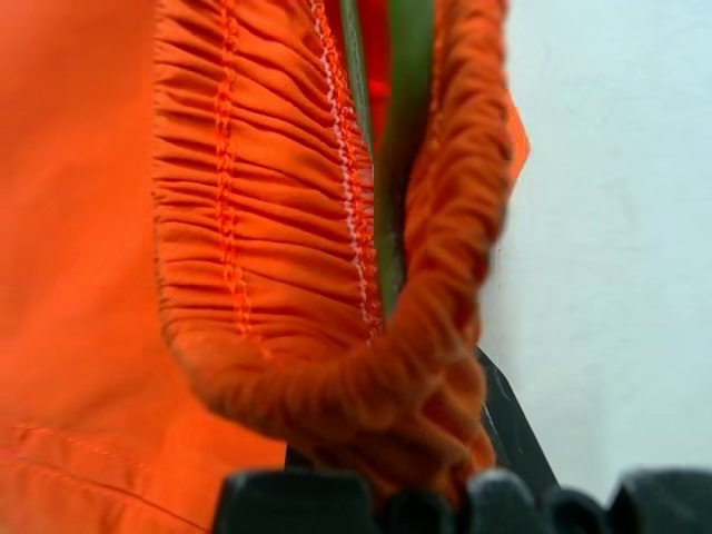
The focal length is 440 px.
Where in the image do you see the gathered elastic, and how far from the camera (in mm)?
(368, 377), 79 mm

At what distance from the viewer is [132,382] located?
5.67 inches

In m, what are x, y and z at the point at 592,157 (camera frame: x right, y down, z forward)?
(0.096, -0.043, 0.176)

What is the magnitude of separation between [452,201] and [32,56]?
14.9 cm

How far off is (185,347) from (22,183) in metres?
0.102

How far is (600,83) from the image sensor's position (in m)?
0.181

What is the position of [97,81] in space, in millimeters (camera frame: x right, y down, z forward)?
(-86, -62, 148)

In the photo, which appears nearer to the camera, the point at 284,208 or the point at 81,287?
the point at 284,208

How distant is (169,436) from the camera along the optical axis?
141 mm

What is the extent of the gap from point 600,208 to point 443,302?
0.394 ft

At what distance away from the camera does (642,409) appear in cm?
15.9

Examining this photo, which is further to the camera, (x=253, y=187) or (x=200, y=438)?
(x=200, y=438)

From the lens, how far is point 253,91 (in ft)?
0.333

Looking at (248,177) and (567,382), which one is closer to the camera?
(248,177)

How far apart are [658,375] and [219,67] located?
178 millimetres

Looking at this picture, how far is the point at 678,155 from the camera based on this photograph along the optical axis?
0.180 metres

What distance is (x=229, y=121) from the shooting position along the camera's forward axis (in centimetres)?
10.1

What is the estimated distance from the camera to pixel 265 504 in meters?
0.052
